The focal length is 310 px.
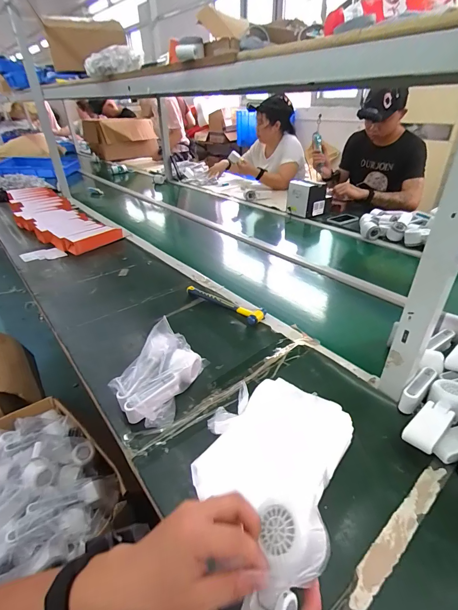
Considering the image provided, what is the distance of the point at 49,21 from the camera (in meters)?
1.334

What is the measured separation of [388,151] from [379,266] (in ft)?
1.916

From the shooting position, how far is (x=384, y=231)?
120.3 centimetres

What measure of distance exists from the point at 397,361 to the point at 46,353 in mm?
2098

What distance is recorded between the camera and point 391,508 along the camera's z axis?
16.45 inches

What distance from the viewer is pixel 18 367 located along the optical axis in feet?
4.040

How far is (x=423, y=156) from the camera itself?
4.784 feet

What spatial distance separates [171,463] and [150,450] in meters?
0.039

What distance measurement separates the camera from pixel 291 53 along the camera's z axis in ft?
1.691

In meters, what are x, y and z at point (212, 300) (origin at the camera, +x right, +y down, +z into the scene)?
(-0.043, -0.011, 0.844)

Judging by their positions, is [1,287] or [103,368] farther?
[1,287]

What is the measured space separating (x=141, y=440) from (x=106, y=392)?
0.424ft

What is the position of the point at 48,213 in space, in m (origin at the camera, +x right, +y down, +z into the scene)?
(-0.808, -0.411, 1.405)

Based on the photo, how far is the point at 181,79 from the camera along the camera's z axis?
2.408 feet

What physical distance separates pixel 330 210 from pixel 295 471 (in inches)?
55.57

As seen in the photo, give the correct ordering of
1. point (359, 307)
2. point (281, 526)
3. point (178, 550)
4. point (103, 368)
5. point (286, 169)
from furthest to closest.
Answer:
point (359, 307) → point (286, 169) → point (103, 368) → point (281, 526) → point (178, 550)

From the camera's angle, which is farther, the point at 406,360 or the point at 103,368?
the point at 103,368

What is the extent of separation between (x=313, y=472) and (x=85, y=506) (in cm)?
57.9

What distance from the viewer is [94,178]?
2.352m

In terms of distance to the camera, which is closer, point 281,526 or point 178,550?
point 178,550

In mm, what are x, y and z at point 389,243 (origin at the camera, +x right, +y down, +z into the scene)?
(613, -237, 1201)

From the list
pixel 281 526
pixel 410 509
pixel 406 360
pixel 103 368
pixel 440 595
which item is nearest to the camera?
pixel 281 526

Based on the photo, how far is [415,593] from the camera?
34.9 centimetres
